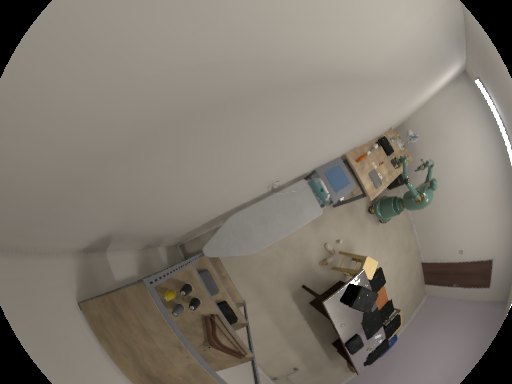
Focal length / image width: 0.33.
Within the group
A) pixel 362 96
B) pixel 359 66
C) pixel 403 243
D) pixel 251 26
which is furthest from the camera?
pixel 403 243

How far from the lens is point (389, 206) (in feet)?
6.787

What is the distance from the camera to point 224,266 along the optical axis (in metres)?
2.069

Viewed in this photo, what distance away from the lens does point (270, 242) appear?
1367 mm

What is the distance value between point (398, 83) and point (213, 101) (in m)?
0.867

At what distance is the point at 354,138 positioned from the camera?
1.221m

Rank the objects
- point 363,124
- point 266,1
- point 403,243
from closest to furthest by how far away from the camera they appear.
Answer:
1. point 266,1
2. point 363,124
3. point 403,243

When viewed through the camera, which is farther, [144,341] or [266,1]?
[144,341]

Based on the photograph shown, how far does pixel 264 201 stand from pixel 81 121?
53.96 inches

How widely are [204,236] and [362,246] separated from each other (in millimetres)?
2516

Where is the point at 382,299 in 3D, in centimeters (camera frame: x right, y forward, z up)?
(195.7, 170.8, -166.3)

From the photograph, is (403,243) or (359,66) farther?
(403,243)

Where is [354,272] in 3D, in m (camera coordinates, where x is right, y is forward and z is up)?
(1.250, 1.719, -1.021)

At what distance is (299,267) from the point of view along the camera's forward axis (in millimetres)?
2172

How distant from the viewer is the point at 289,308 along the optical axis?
6.551ft

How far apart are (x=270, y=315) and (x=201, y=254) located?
1.549m

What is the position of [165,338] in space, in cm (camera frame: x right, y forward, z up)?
(-29.8, 34.8, -48.3)

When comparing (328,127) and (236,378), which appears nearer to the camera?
(328,127)

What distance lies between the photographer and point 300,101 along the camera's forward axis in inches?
15.41

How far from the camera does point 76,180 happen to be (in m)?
0.201

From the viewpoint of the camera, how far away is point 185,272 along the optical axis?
0.913 metres

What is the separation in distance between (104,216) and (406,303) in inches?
194.76

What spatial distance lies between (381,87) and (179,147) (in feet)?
2.586
